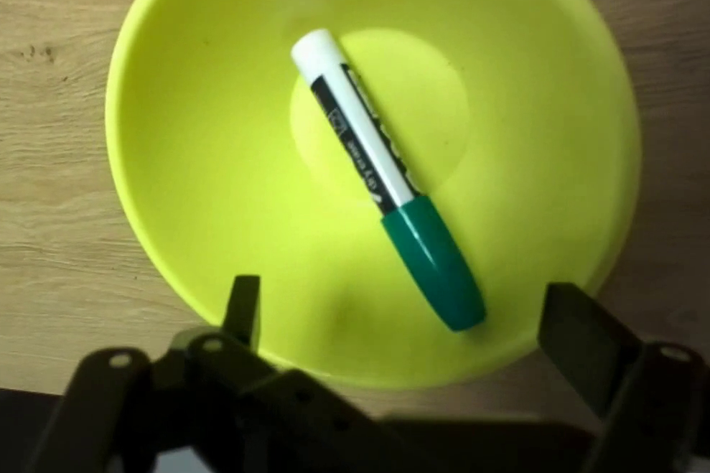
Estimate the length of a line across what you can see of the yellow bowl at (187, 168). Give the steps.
True size ≈ 17.4 cm
Edge pixels: (116, 189), (638, 189)
Size in the image = 638 − 116 = 522 px
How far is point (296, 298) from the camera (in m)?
0.22
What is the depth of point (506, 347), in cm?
18.3
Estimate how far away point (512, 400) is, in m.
0.29
